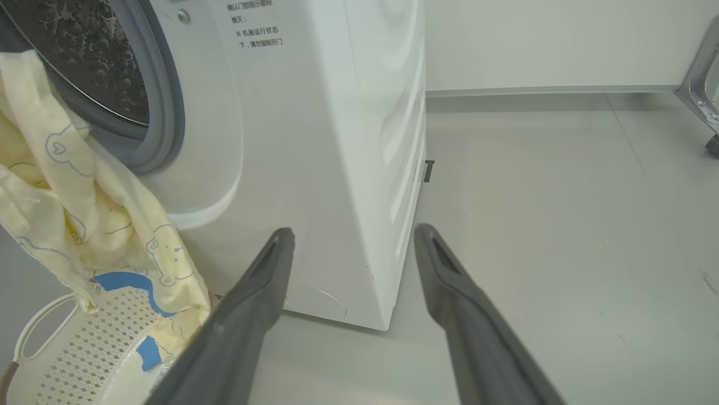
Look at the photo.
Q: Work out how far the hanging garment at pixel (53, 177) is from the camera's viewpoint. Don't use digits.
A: twenty-four centimetres
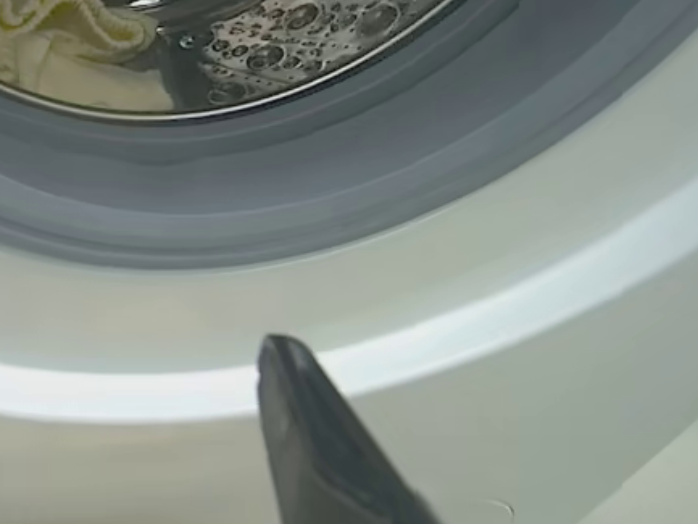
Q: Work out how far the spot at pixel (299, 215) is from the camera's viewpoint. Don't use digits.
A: thirty-one centimetres
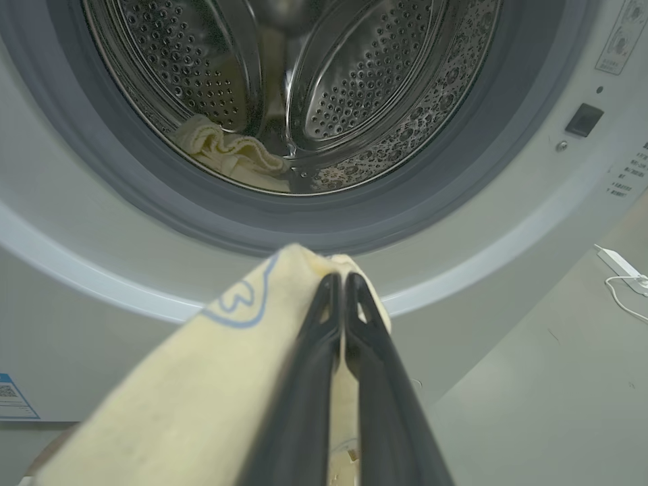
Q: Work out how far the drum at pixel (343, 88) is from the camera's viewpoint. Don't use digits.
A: fifty-three centimetres
